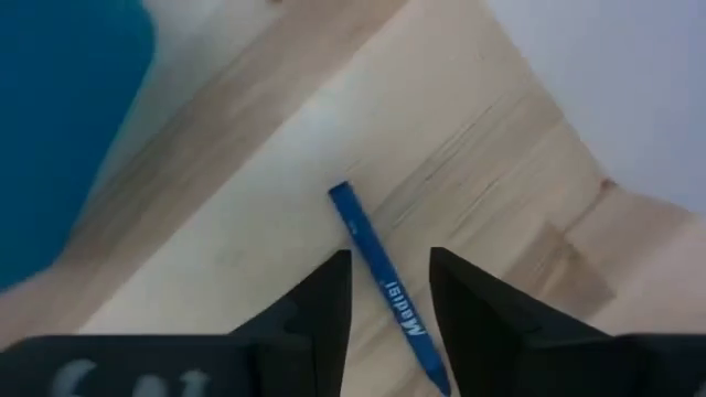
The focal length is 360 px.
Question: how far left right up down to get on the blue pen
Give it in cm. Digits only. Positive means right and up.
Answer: -1.5, 1.6

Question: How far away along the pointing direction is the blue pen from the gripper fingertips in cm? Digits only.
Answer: 1.9

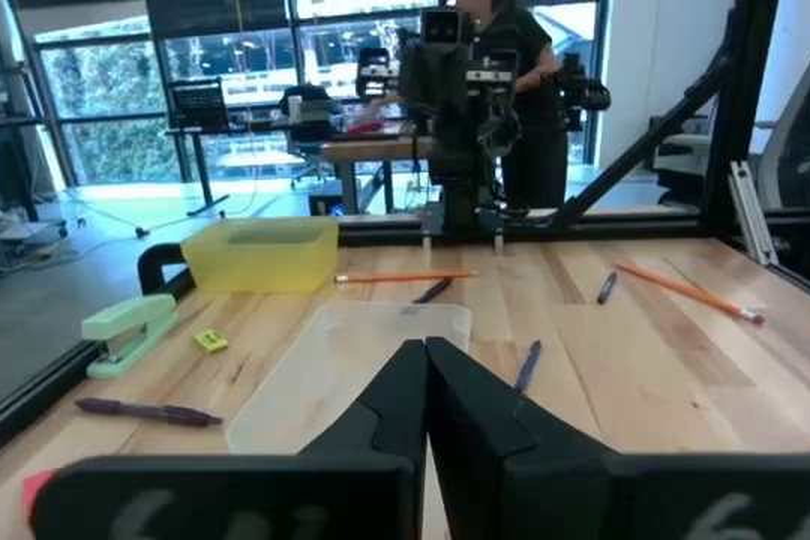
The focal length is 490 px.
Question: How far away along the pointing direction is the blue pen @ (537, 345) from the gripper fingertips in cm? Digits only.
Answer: 30.4

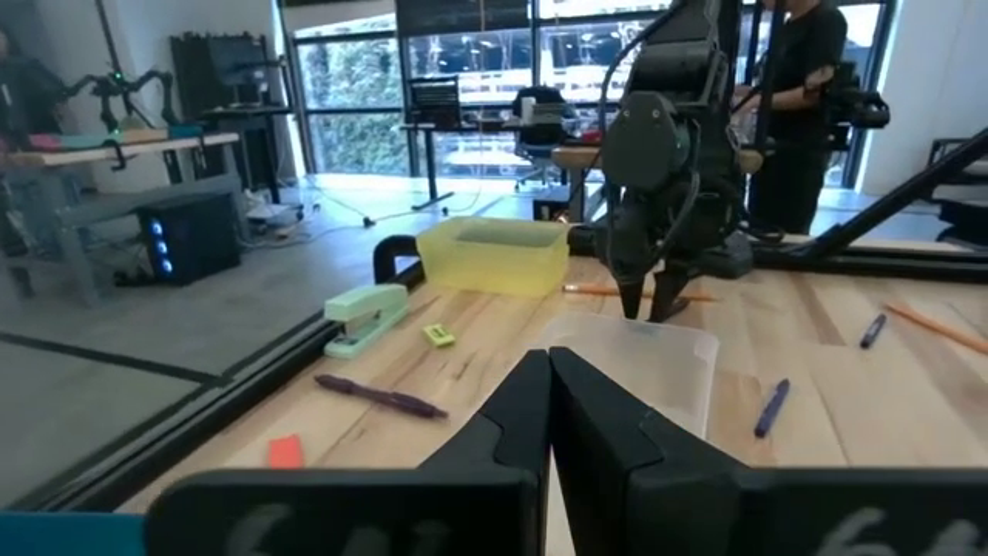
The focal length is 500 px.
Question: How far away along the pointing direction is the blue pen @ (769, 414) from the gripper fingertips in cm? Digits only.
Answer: 22.7

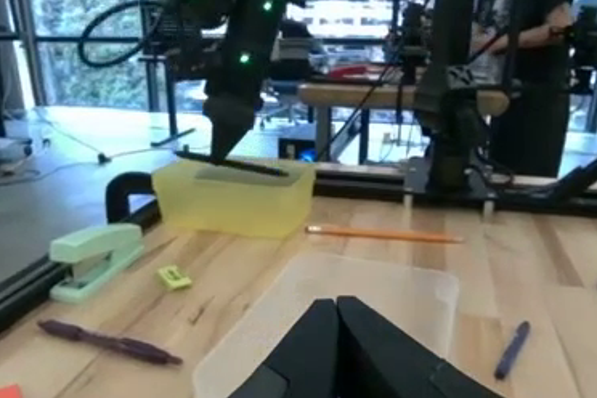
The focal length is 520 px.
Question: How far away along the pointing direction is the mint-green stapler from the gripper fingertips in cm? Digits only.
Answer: 36.7

